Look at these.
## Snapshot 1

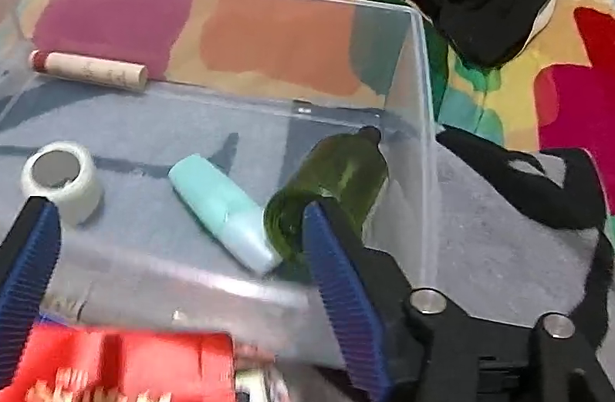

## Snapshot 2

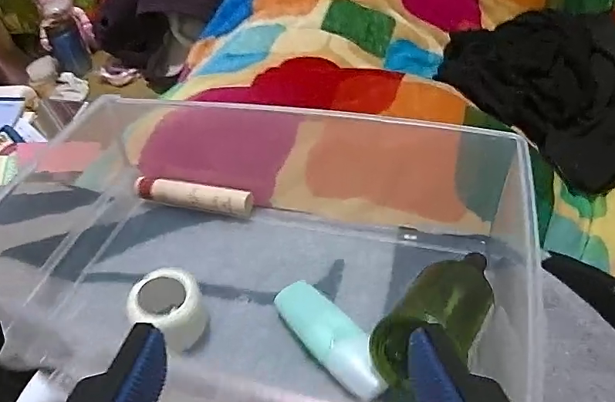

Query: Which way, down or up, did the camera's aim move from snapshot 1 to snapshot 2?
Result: up
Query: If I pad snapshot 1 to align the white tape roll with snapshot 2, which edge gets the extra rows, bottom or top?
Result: top
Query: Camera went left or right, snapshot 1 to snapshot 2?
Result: left
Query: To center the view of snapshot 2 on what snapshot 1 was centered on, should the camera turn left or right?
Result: right
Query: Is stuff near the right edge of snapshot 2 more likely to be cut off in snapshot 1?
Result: no
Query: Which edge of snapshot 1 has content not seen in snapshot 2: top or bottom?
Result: bottom
